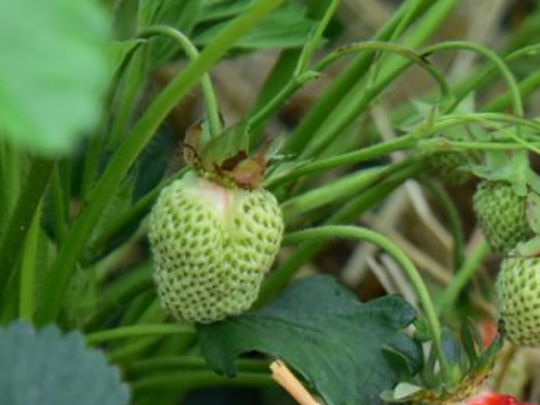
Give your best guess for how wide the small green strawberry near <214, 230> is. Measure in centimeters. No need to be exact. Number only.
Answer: 3
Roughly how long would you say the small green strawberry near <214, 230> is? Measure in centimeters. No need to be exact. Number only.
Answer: 4
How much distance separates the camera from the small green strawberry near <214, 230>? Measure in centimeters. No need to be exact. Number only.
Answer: 41
